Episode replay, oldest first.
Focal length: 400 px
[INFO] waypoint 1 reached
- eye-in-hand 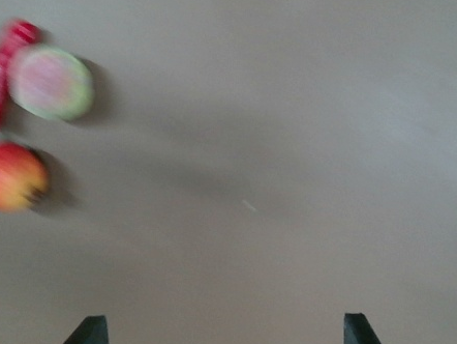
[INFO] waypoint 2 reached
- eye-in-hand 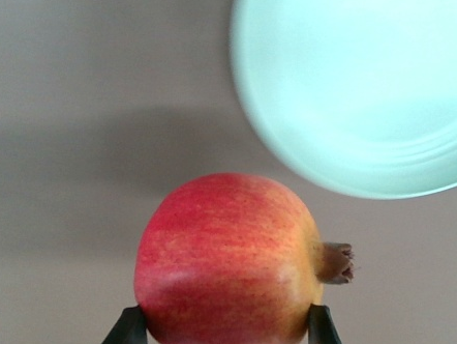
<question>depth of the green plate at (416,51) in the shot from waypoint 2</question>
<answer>~26.4 cm</answer>
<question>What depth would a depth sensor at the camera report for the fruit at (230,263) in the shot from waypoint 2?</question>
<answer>~13.3 cm</answer>
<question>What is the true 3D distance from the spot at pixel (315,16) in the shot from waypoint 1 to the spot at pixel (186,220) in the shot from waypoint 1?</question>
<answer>~26.9 cm</answer>
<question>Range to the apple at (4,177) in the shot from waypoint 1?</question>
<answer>~44.6 cm</answer>
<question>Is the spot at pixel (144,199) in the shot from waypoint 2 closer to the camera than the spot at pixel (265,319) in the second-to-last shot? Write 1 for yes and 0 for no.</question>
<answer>1</answer>
